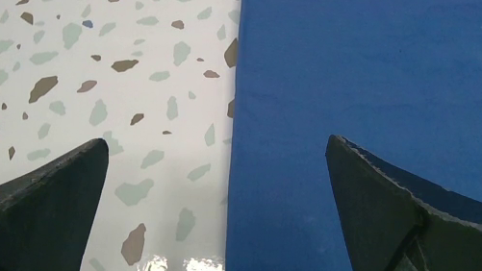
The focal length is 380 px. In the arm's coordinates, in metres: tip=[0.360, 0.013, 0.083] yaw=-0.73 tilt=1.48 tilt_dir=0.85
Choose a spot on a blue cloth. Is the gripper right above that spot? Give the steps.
Blue cloth: pixel (390, 36)
Spot straight below the gripper: (234, 205)
Offset right in the image ≈ 0.110 m
Offset up in the image ≈ 0.115 m
Image right, in the arm's axes = (cos(yaw), sin(yaw)) = (cos(-0.73), sin(-0.73)) = (0.745, -0.667)
Image up, in the arm's axes = (-sin(yaw), cos(yaw)) = (0.667, 0.745)
Move = offset right * image right + offset up * image up = 0.110 * (0.745, -0.667) + 0.115 * (0.667, 0.745) = (0.159, 0.012) m
Goal = tip + move = (0.360, 0.013) + (0.159, 0.012) = (0.519, 0.025) m
Distance to move = sqrt(0.159^2 + 0.012^2) = 0.159 m
Lined up (within 0.02 m)? 0.159 >= 0.02, so no
